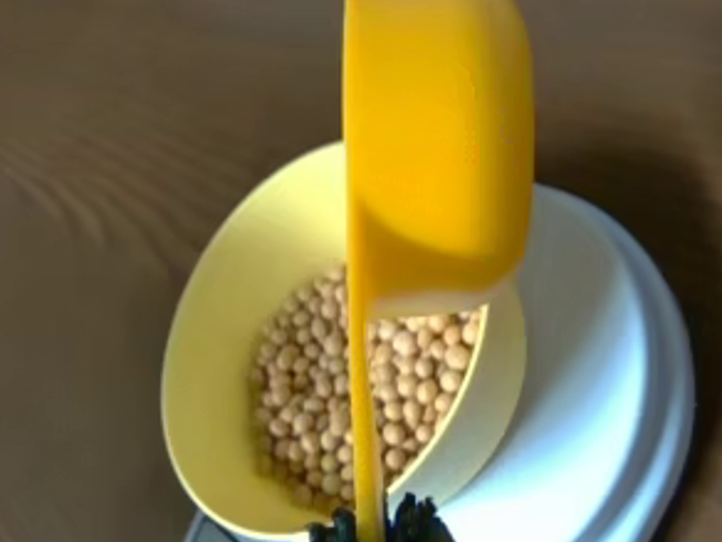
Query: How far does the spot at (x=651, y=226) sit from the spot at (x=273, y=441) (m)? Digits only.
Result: 0.144
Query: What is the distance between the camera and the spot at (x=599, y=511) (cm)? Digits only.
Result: 20.8
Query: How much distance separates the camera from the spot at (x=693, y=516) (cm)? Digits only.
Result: 22.6
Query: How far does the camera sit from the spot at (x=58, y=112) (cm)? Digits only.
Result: 57.2
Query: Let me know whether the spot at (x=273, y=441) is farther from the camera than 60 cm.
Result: No.
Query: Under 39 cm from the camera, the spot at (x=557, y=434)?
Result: Yes.
